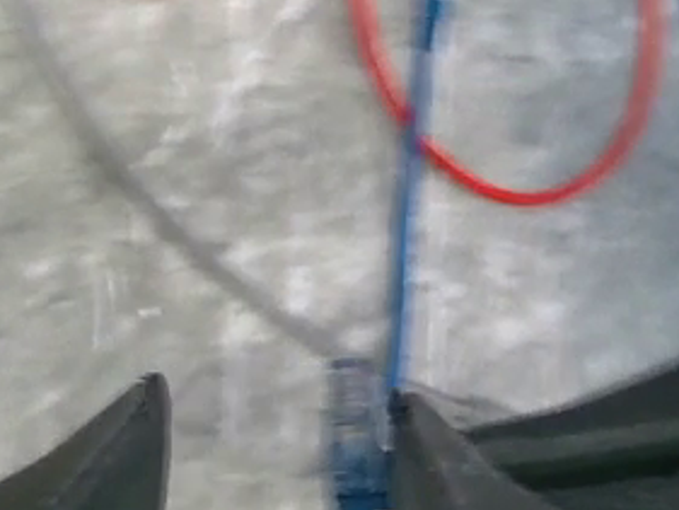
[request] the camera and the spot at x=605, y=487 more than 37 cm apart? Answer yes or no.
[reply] No
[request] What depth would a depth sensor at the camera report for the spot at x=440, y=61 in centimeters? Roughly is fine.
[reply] 43 cm
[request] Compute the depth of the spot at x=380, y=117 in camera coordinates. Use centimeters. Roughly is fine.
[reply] 41 cm
